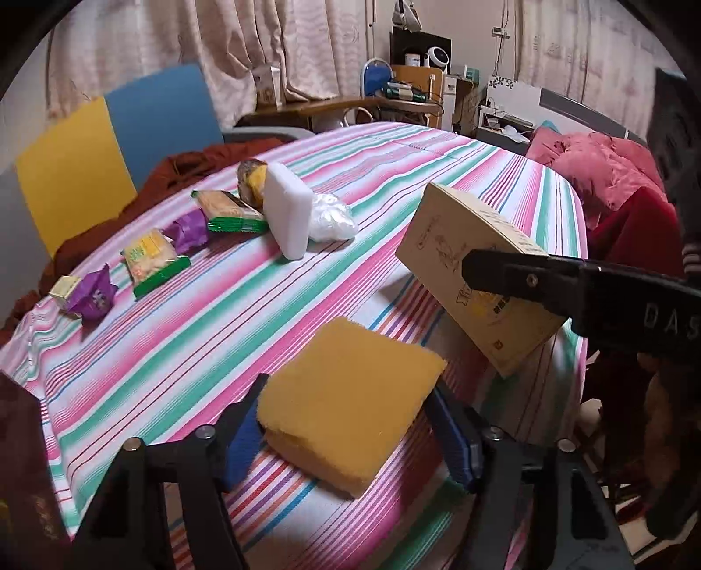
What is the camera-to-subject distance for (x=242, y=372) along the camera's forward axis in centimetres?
14.1

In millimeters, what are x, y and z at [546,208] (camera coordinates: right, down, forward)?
(269, -133, 273)

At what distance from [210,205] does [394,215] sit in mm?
181

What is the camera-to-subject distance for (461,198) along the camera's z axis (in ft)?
0.403

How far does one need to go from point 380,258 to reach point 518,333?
0.123 meters

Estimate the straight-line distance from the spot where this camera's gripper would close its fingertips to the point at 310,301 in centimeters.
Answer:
6.5

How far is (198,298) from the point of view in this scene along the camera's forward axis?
18.4 centimetres

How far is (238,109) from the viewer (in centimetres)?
87.0

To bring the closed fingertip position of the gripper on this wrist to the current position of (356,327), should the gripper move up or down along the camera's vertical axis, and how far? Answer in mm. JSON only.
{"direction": "up", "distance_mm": 26}

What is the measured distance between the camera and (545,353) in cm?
13.8

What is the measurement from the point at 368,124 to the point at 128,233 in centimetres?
59.5

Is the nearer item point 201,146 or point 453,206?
point 453,206

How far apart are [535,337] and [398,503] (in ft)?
0.305

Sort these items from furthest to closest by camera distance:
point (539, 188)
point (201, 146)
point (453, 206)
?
point (201, 146) > point (539, 188) > point (453, 206)

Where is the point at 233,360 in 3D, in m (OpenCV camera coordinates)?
(-0.068, 0.032, 0.147)

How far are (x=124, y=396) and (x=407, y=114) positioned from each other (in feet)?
6.456

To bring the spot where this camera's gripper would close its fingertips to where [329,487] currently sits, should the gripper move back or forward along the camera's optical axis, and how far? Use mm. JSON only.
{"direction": "back", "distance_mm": 32}

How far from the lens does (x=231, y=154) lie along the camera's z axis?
1.830ft

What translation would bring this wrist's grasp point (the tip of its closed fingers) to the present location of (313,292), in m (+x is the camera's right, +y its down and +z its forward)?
(-0.023, -0.044, 0.052)

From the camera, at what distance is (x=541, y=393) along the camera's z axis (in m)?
0.121

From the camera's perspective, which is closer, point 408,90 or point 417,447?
point 417,447

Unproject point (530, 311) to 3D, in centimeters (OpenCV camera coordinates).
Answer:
(7.8, 0.2, 9.5)

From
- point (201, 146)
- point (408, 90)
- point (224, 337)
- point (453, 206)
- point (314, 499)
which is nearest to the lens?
point (314, 499)

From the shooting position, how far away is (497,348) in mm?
114

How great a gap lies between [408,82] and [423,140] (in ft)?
5.531

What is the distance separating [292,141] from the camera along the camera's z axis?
1.955 ft

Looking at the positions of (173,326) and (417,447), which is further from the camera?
(173,326)
